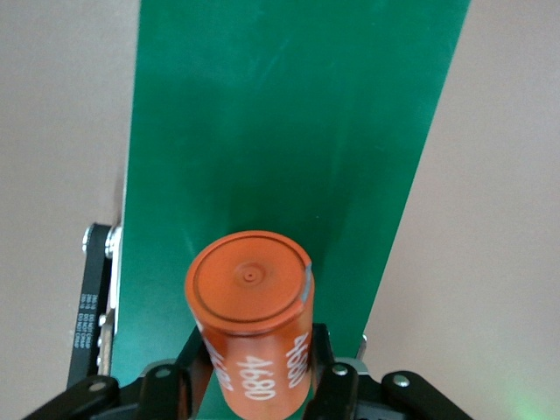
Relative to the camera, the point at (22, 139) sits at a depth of 21.4 centimeters.
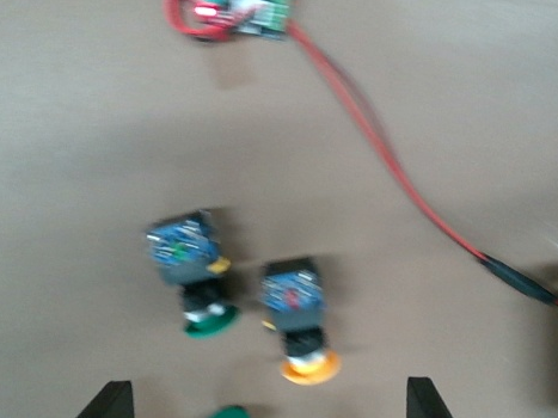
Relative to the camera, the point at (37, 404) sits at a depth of 37.0 centimeters.
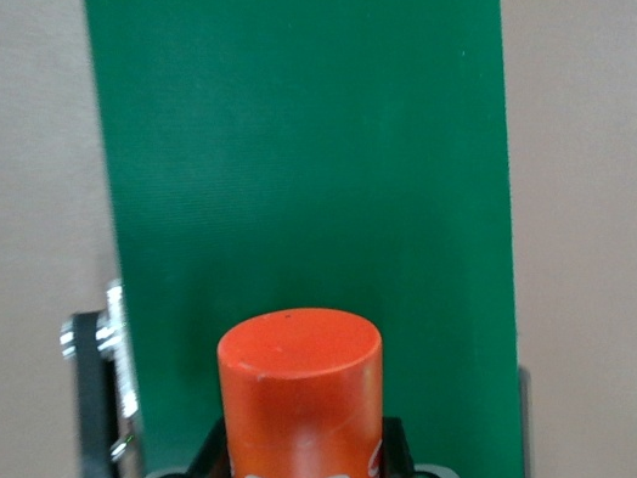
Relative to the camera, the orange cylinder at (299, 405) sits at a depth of 11.2 centimeters.
